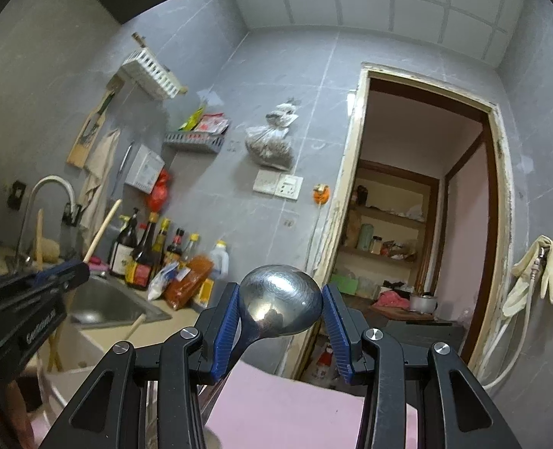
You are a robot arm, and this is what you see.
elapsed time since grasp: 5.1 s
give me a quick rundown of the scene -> A black gripper with blue fingertips is holding a shiny metal ladle in a kitchen with grey tiled walls. There's a sink and a group of bottles on the left, with baskets and a plastic bag hanging on the wall above. On the right, a tall doorway opens onto another room with shelves.
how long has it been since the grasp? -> It has been 5.1 s since the grasp.
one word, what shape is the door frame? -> Rectangular
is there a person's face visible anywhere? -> No, no face in view.
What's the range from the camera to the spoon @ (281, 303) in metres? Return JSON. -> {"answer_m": 0.107}
